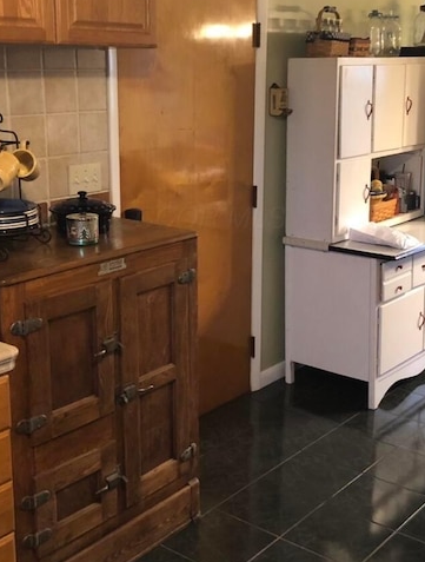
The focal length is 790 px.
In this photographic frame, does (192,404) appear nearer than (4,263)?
No

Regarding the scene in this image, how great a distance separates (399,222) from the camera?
4299 millimetres

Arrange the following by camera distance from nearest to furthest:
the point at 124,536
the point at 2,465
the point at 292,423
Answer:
the point at 2,465 → the point at 124,536 → the point at 292,423

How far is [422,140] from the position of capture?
435 centimetres

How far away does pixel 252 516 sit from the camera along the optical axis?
297 centimetres

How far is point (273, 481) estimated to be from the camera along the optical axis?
3.22m

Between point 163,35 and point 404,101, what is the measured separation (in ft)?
5.01

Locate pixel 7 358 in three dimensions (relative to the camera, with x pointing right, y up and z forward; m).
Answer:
(-0.52, -0.20, 2.04)

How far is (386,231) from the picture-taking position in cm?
377

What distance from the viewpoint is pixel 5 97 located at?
2.62m

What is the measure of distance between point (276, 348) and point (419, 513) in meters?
1.34

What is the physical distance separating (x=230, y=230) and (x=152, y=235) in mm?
1174

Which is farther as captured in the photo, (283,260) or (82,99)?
(283,260)

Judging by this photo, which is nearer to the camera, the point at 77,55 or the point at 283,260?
the point at 77,55

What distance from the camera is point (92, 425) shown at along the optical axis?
8.09ft

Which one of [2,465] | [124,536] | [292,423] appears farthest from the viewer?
[292,423]

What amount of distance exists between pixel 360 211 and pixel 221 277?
0.80m

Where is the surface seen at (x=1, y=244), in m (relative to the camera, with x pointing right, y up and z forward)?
(-0.66, 0.11, 2.46)

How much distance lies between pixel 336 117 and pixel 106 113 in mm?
1199

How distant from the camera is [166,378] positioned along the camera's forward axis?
8.88 ft

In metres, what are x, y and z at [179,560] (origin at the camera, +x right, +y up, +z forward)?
(-0.11, -0.93, 2.72)

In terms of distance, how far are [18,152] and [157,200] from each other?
3.03ft

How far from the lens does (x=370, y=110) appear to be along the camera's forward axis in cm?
384
